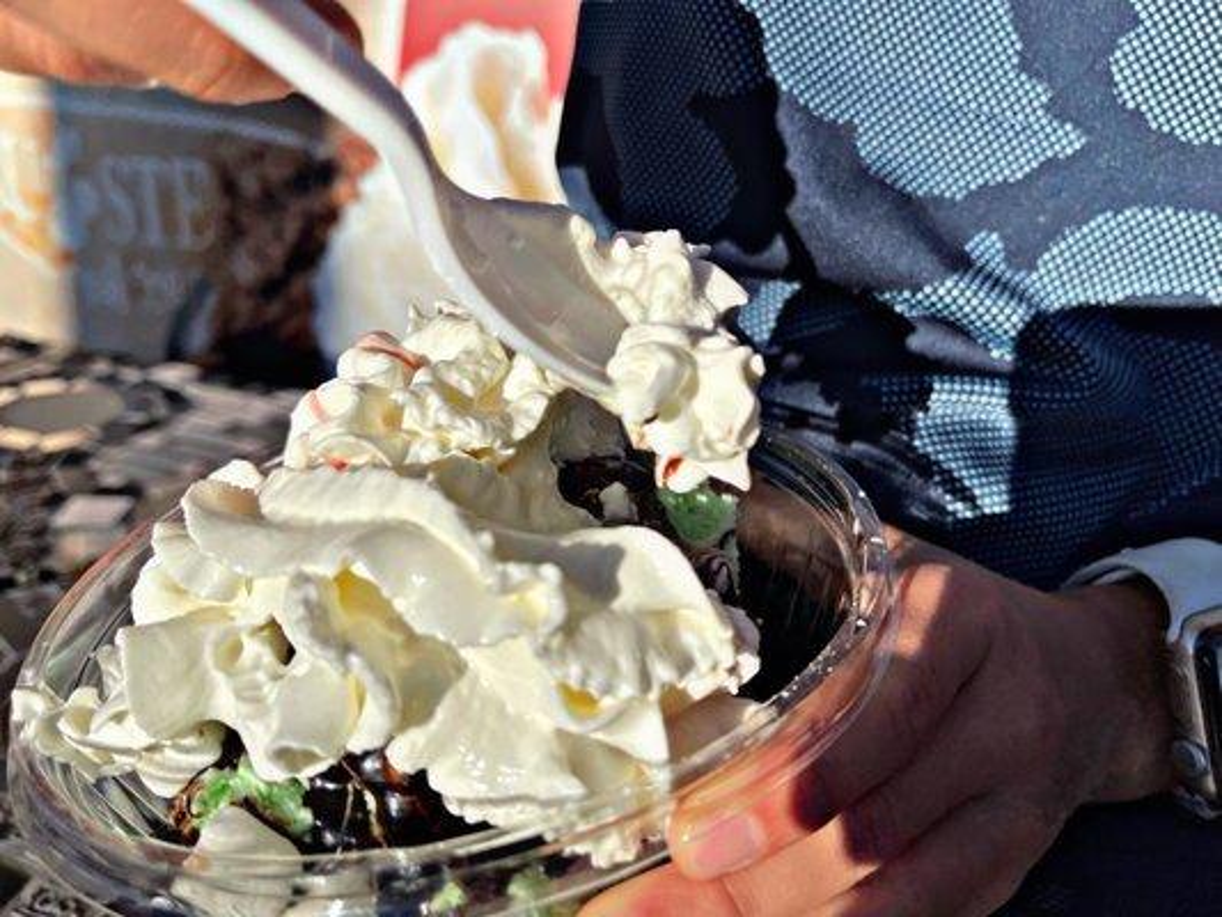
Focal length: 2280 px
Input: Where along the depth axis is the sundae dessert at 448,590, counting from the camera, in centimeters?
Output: roughly 32.7 centimeters
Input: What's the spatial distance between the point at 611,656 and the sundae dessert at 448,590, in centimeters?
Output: roughly 2.5 centimeters
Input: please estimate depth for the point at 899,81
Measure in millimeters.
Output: roughly 471 millimeters
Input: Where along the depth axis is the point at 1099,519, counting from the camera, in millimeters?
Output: roughly 490 millimeters
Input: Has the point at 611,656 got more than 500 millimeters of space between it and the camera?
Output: no
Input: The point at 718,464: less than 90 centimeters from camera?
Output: yes
